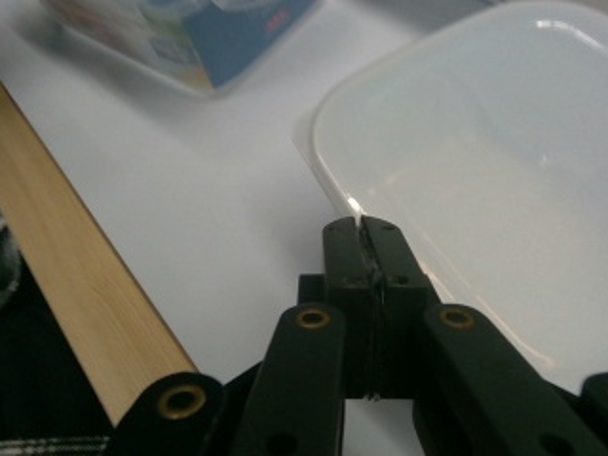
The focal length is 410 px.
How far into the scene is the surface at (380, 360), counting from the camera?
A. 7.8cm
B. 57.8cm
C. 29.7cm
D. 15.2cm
A.
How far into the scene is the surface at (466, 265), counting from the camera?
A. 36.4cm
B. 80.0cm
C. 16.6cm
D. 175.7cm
C.
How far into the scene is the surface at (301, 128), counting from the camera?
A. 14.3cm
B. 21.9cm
B.
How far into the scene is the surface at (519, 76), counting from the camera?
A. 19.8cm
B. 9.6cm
A.
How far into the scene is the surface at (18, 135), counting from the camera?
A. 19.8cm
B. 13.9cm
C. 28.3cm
C.
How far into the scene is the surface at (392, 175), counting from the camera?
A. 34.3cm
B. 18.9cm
B.
